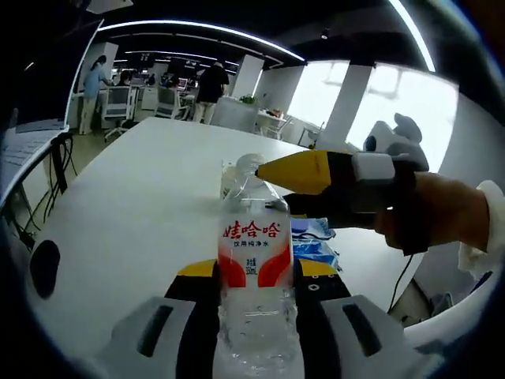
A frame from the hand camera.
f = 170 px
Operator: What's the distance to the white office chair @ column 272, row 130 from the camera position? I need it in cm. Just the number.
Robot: 305.7
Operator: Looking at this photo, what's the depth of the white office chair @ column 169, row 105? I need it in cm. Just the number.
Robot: 221.5
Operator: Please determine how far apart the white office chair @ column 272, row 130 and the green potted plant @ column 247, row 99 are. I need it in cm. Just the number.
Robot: 114.8
